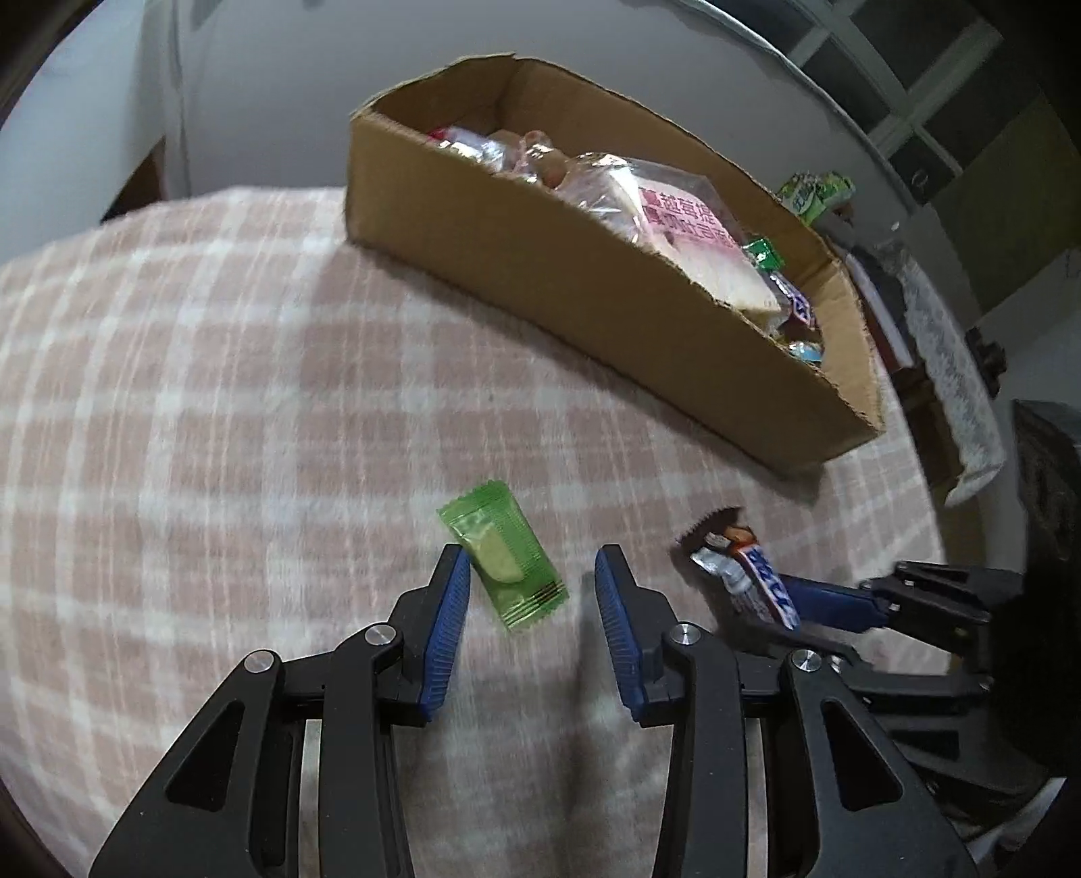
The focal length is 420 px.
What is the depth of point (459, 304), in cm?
15.9
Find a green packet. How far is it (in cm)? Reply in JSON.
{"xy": [486, 519], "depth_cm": 12.8}
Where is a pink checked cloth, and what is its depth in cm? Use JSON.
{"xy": [245, 410], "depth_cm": 11.5}
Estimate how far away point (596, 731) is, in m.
0.116
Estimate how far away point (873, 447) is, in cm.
25.0
